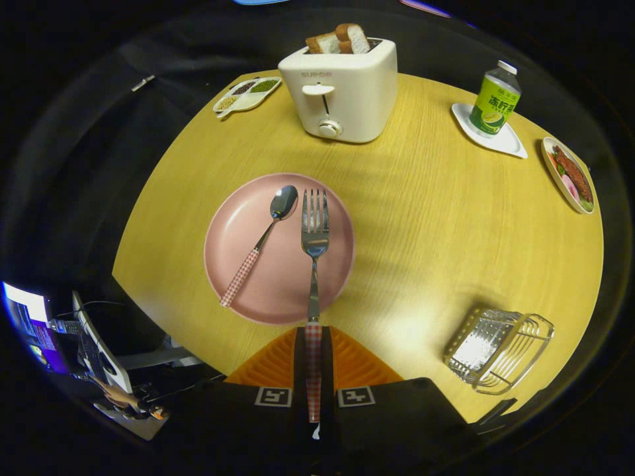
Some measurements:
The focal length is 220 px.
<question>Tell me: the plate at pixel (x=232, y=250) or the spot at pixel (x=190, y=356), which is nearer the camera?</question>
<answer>the plate at pixel (x=232, y=250)</answer>
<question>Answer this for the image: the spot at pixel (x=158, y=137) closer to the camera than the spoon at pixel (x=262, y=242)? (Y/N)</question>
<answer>N</answer>
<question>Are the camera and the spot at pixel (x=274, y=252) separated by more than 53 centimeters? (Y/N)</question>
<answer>N</answer>
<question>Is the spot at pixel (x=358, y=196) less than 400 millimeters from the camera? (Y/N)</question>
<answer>Y</answer>
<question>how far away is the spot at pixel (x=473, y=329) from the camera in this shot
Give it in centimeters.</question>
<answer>17.8 centimeters</answer>
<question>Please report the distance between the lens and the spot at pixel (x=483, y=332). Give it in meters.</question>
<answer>0.168 meters</answer>
